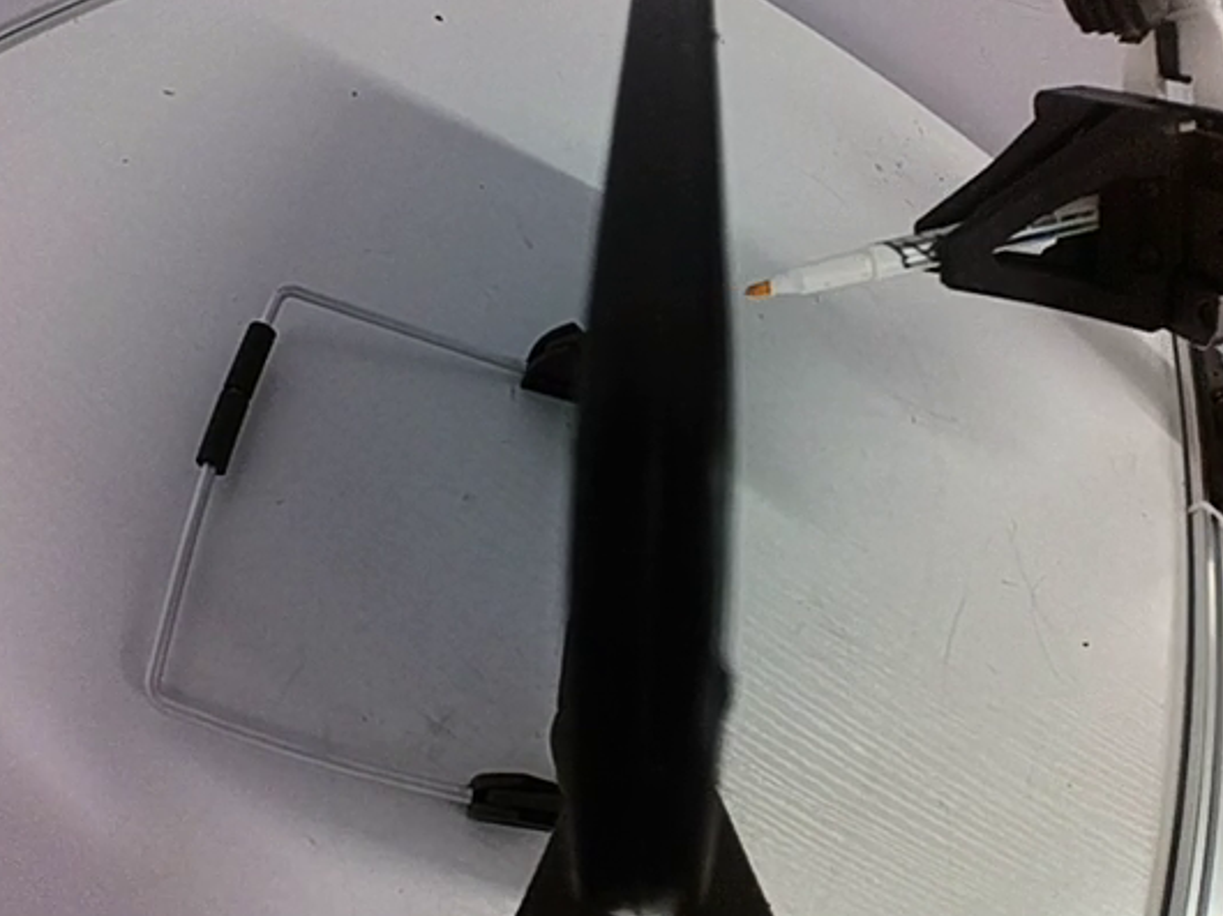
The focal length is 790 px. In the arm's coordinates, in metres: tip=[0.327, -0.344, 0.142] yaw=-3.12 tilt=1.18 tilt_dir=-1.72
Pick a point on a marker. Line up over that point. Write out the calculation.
Marker: at (884, 259)
Going straight down, the gripper lands at: (473, 855)
Error right in the picture ≈ 0.068 m
Error up in the picture ≈ 0.135 m
Picture right, in the arm's axes = (cos(yaw), sin(yaw)) = (cos(-3.12), sin(-3.12)) = (-1.000, -0.022)
Picture up, in the arm's axes = (-sin(yaw), cos(yaw)) = (0.022, -1.000)
Move = error right × picture right + error up × picture up = 0.068 × (-1.000, -0.022) + 0.135 × (0.022, -1.000) = (-0.065, -0.136) m
New position = tip + move = (0.327, -0.344) + (-0.065, -0.136) = (0.262, -0.480) m
Distance to move = √((-0.065)² + (-0.136)²) = 0.151 m
Lined up before moving (within 0.02 m)? 0.151 ≥ 0.02, so no
